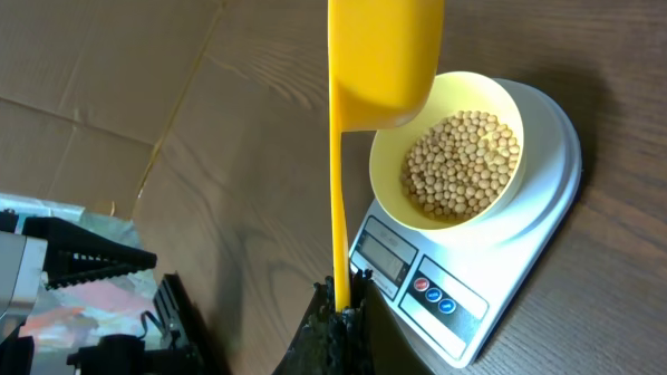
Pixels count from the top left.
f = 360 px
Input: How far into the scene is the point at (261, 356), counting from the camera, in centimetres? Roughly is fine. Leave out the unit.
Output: 46
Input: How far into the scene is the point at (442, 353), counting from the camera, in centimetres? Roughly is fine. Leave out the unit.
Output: 29
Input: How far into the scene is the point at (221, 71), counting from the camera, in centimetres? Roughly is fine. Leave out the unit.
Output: 78
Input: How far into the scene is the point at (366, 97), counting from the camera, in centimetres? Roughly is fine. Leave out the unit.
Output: 11
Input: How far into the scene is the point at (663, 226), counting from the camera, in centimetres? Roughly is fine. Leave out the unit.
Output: 23
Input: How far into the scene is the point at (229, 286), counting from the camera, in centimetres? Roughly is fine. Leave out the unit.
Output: 55
